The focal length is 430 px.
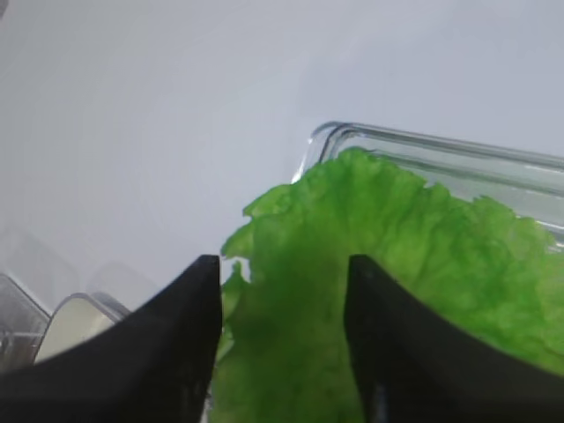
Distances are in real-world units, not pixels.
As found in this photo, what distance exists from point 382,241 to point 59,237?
0.299 m

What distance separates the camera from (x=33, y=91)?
44.9cm

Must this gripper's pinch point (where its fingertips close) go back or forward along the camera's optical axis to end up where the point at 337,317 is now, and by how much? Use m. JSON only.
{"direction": "forward", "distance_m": 0.022}

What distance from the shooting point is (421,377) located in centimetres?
6.1

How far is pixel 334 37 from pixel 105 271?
22.6 centimetres

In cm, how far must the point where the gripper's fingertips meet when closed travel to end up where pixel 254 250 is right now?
1.5

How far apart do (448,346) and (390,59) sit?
0.629 ft

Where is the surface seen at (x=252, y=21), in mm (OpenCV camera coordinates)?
(-22, -122, 299)

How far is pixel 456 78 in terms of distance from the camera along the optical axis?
8.28 inches

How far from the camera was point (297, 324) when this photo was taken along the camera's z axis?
13.5cm

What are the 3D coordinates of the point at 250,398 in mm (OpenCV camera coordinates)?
(-10, 58, 125)

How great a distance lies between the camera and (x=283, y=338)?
0.434 ft

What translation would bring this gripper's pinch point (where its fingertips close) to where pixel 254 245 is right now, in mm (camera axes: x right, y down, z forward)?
(-9, -11, 8)

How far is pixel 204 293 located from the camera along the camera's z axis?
0.329 feet

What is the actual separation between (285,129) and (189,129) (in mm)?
83

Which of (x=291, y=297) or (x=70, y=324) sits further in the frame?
(x=70, y=324)

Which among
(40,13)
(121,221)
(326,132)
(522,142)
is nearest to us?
(326,132)

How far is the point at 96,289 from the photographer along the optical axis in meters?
0.315

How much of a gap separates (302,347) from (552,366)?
0.079 meters

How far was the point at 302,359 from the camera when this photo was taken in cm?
13.7

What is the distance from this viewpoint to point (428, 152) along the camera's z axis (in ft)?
0.470

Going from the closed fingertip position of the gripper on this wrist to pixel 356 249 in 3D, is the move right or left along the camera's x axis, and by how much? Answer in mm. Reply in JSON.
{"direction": "right", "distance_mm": 25}

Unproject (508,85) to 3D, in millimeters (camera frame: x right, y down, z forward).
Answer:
(101, -51, 197)

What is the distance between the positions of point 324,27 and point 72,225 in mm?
249

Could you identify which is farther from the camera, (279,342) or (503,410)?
(279,342)

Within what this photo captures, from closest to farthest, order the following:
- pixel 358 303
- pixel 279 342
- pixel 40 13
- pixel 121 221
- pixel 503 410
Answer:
1. pixel 503 410
2. pixel 358 303
3. pixel 279 342
4. pixel 121 221
5. pixel 40 13
